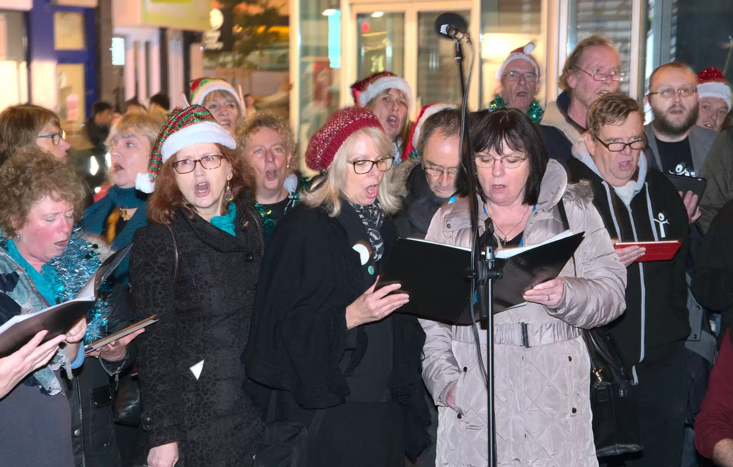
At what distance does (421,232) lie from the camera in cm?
385

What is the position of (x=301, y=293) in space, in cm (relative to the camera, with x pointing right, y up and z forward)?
(-25, -23, 300)

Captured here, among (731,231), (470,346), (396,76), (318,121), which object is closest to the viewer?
(470,346)

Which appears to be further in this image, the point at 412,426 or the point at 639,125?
the point at 639,125

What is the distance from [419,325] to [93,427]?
4.71ft

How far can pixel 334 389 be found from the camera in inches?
116

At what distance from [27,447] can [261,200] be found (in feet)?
6.93

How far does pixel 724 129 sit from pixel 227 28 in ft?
23.1

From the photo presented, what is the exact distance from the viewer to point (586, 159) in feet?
13.5

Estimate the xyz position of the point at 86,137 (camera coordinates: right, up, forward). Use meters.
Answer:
(-3.58, 1.23, 9.85)

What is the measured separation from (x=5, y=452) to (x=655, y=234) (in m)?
3.22

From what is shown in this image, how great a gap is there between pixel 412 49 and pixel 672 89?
5008 millimetres

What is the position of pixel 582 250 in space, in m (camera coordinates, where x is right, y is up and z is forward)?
(0.84, -0.07, 3.02)

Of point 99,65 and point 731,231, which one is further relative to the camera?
point 99,65

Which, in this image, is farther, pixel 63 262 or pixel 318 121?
pixel 318 121

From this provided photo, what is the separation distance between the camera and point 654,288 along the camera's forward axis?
408 centimetres

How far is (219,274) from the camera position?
3133mm

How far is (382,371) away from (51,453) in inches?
49.5

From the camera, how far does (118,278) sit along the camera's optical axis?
3.69 metres

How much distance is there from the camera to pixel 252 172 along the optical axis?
3496 millimetres

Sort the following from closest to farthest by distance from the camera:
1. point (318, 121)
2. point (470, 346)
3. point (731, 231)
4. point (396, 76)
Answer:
point (470, 346) → point (731, 231) → point (396, 76) → point (318, 121)

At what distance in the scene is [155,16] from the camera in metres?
9.48

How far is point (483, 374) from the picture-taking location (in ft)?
9.41
